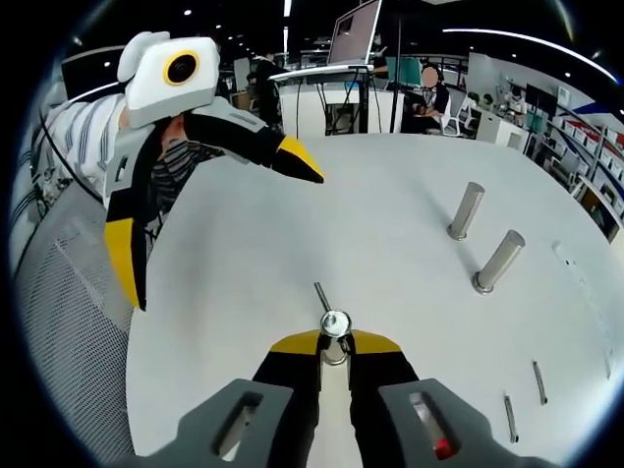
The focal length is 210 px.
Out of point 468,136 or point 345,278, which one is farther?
point 468,136

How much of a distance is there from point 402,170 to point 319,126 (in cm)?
168.3

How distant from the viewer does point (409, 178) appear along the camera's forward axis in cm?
29.0

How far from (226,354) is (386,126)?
6.696 ft

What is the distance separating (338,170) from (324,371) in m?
0.279

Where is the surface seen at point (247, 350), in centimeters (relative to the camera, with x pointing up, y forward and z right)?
(-8.5, 13.1, -4.9)

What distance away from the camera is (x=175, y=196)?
650 mm

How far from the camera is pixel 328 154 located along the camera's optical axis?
0.367m

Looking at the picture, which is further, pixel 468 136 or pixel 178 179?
pixel 468 136

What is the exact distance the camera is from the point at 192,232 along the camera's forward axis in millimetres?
237

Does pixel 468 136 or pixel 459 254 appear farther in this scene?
pixel 468 136

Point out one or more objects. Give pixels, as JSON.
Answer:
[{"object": "spare cotter pins", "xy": [540, 390]}, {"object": "cotter pin", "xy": [320, 296]}]

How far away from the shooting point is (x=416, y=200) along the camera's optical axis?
0.814ft

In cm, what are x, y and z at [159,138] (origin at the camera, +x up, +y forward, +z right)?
(7.6, 11.9, -12.2)

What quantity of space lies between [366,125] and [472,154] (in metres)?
0.431

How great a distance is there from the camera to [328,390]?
10.7cm

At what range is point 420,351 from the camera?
11.8 cm

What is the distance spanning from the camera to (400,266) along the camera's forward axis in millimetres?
175
